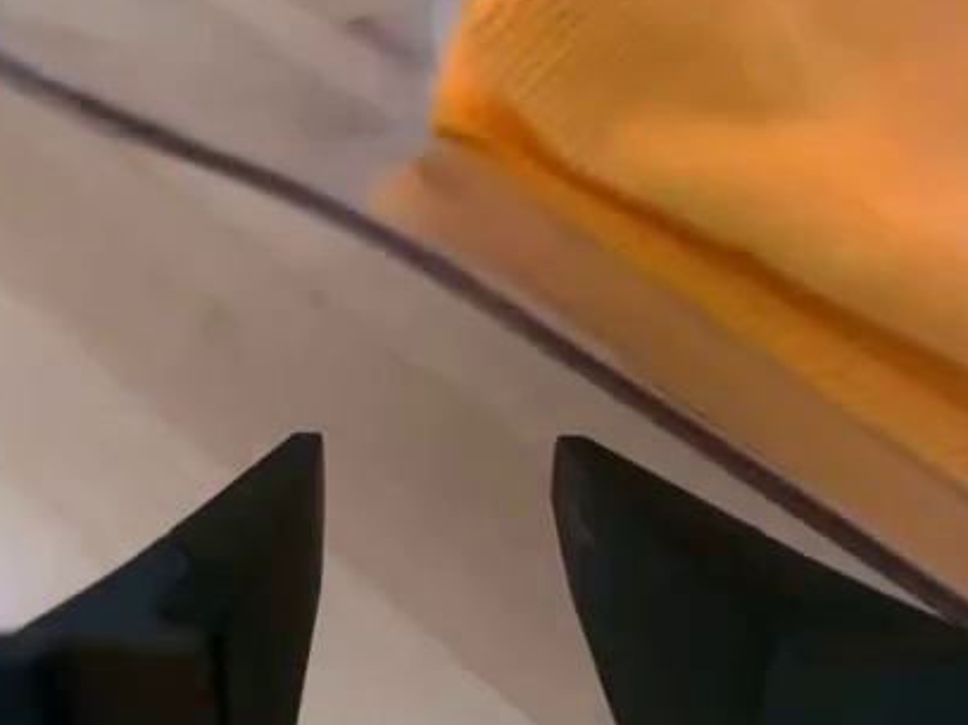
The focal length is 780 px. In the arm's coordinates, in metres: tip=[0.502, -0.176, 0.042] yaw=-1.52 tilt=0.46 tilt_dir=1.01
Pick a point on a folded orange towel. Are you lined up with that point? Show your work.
Folded orange towel: pixel (816, 172)
Spot straight below the gripper: (527, 412)
Offset right in the picture ≈ 0.047 m
Offset up in the picture ≈ 0.044 m
Picture right, in the arm's axes = (cos(yaw), sin(yaw)) = (cos(-1.52), sin(-1.52)) = (0.051, -0.999)
Picture up, in the arm's axes = (-sin(yaw), cos(yaw)) = (0.999, 0.051)
Move = offset right · picture right + offset up · picture up = 0.047 · (0.051, -0.999) + 0.044 · (0.999, 0.051) = (0.046, -0.045) m
Goal = tip + move = (0.502, -0.176) + (0.046, -0.045) = (0.548, -0.221) m
Distance to move = √(0.046² + (-0.045)²) = 0.064 m
Lined up (within 0.02 m)? 0.064 ≥ 0.02, so no
